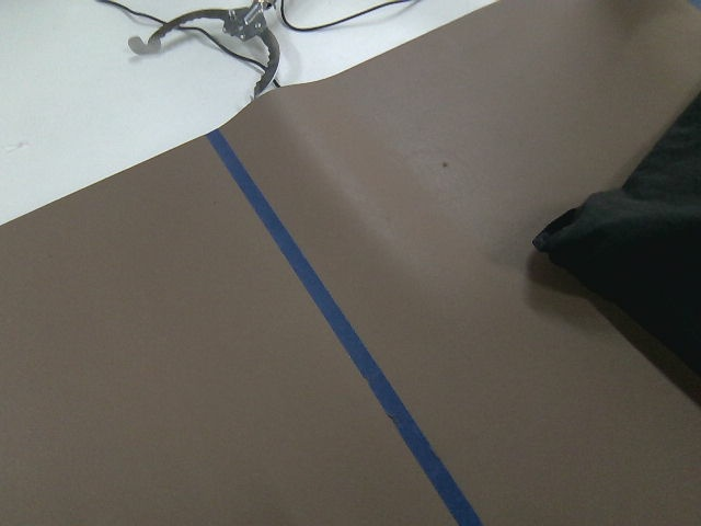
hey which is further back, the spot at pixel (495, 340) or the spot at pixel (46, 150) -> spot at pixel (46, 150)
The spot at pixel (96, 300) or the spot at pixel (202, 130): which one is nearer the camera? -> spot at pixel (96, 300)
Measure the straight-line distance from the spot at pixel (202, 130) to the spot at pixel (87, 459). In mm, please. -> 340
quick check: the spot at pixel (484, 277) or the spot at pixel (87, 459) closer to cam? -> spot at pixel (87, 459)
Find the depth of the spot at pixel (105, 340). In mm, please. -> 292
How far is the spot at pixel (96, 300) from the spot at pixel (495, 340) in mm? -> 234
